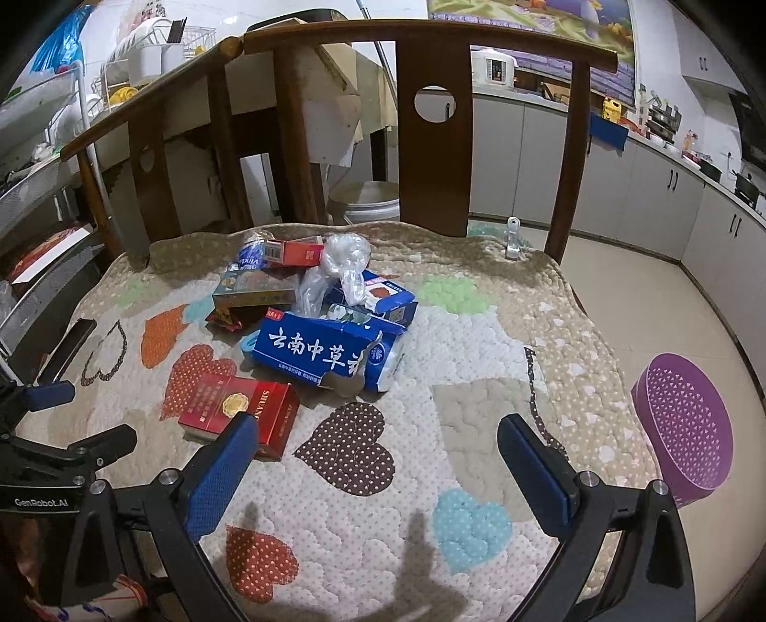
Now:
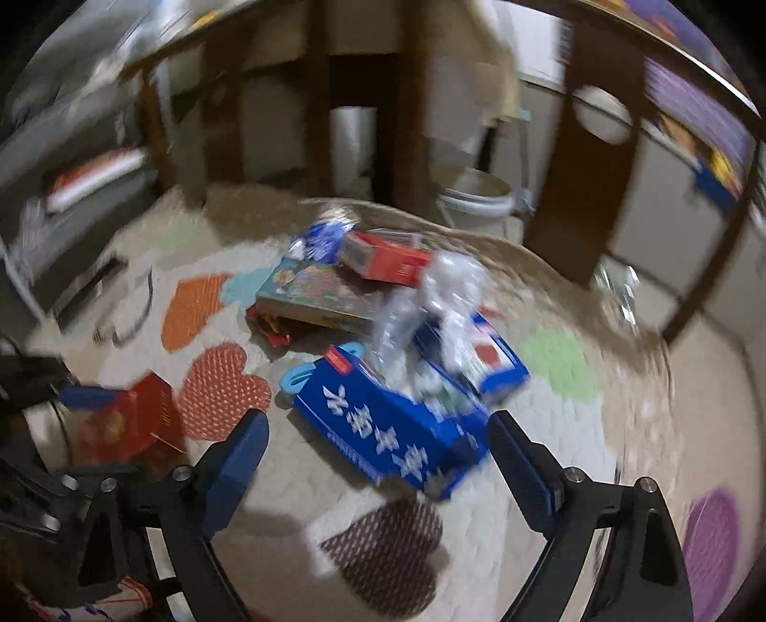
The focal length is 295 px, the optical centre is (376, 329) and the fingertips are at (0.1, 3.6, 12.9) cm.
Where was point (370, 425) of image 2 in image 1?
[303, 343]
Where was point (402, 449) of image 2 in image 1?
[327, 350]
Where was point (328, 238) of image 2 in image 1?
[255, 256]
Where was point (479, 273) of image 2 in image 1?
[363, 243]
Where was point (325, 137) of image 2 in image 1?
[238, 185]
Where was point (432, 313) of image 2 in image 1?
[333, 277]
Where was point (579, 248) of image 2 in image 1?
[450, 211]
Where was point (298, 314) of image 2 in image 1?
[243, 301]
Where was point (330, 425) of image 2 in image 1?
[279, 357]
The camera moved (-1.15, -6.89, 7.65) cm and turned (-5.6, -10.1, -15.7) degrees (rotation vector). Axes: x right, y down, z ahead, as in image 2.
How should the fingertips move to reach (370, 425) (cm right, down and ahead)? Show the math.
Match in image 1: (303, 343)
Lens distortion: small
With the camera's turn undone = (303, 343) rotated by (5.6, 10.1, 15.7) degrees = (359, 302)
Shift in y = 302 − 425 = -123 px
Pixels from centre = 302 − 329 = -27 px
Depth = (focal length × move down − pixels from centre × move ahead) / shift = (295 × (-6.89) − (-27) × 7.65) / (-123) = (-2032.55 − (-206.55)) / (-123) = -1826 / (-123) = 14.8 cm
Right of the camera ≈ -0.3 cm
Down from the camera ≈ 5.0 cm
From the fingertips = (right, down, depth) − fingertips = (-0.3, 5.0, 14.8) − (0.1, 3.6, 12.9) = (-0.4, 1.4, 1.9) cm
Between the fingers? maybe
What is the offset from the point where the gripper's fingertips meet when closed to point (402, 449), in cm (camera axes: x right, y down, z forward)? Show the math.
Match in image 1: (327, 350)
Lens distortion: small
With the camera's turn undone = (327, 350) rotated by (5.6, 10.1, 15.7) degrees = (379, 315)
Shift in y = 315 − 449 = -134 px
Pixels from centre = 315 − 329 = -14 px
Depth = (focal length × move down − pixels from centre × move ahead) / shift = (295 × (-6.89) − (-14) × 7.65) / (-134) = (-2032.55 − (-107.1)) / (-134) = -1925.45 / (-134) = 14.4 cm
Right of the camera ≈ 1.3 cm
Down from the camera ≈ 6.2 cm
From the fingertips = (right, down, depth) − fingertips = (1.3, 6.2, 14.4) − (0.1, 3.6, 12.9) = (1.2, 2.6, 1.5) cm
Between the fingers? no
